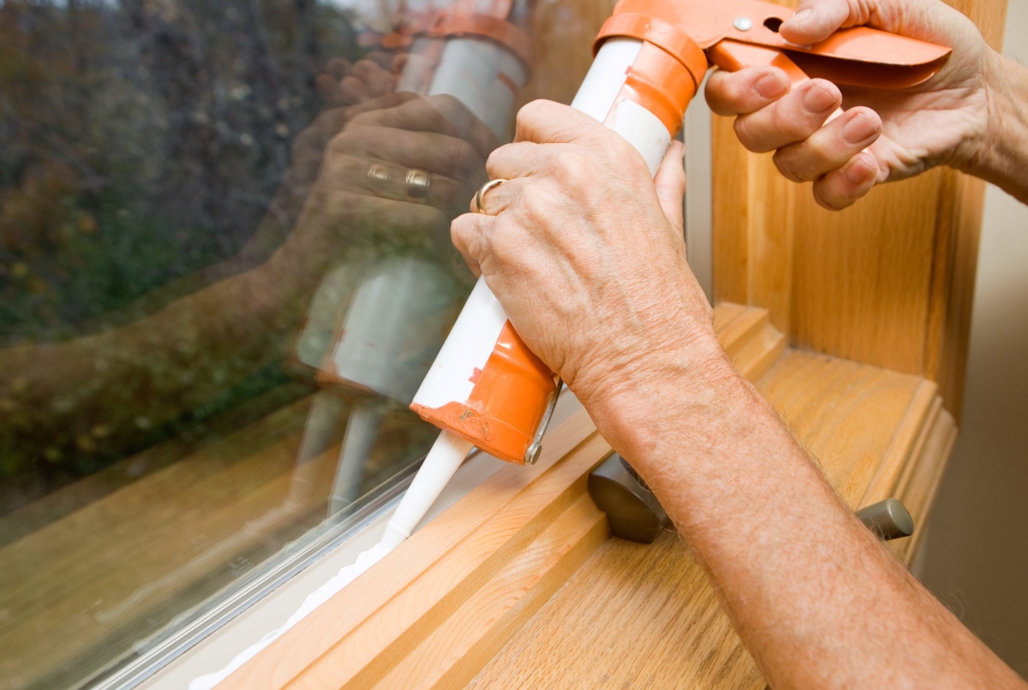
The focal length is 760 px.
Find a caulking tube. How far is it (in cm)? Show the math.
Pixel: (482, 330)
Endpoints: (391, 544), (659, 47)
Apparent size = sqrt((659 - 391)**2 + (544 - 47)**2) = 565 px
Actual size ~ 25.0 cm
Depth = focal length * actual size / apparent size = 760 * 25.0 / 565 = 33.6 cm
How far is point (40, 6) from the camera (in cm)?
25.6
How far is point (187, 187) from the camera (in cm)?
30.9
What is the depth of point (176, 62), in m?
0.29
